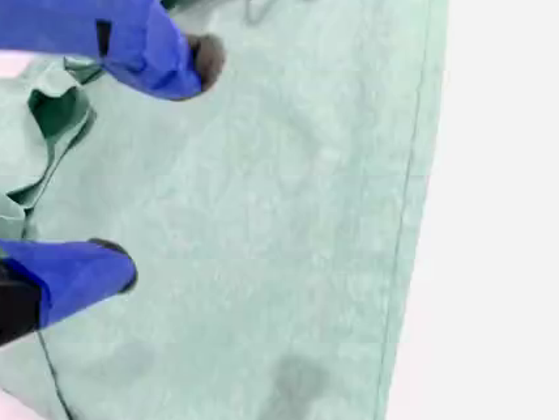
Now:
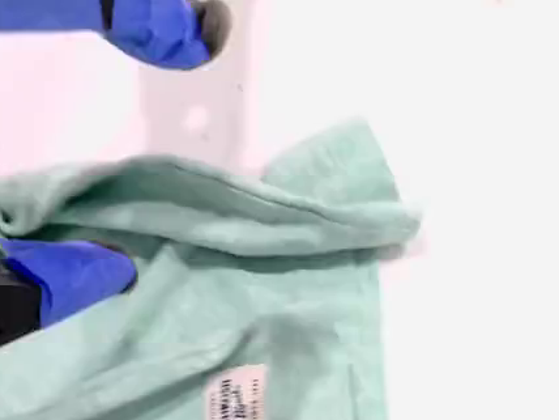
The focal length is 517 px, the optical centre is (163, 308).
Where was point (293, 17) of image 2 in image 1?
out of view
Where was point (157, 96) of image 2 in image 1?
out of view
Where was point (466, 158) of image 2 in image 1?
out of view
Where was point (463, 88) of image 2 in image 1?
out of view
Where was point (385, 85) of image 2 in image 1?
out of view
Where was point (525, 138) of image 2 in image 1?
out of view
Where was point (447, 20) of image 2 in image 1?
out of view
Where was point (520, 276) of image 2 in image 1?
out of view
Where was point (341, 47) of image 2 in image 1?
out of view
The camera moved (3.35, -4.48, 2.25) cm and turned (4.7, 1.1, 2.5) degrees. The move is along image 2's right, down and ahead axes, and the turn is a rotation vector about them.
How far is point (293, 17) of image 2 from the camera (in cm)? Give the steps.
Match in image 1: out of view, so can't triangulate
Depth ~ 15.4 cm
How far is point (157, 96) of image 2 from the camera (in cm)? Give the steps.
Match in image 1: out of view, so can't triangulate
Depth ~ 17.9 cm
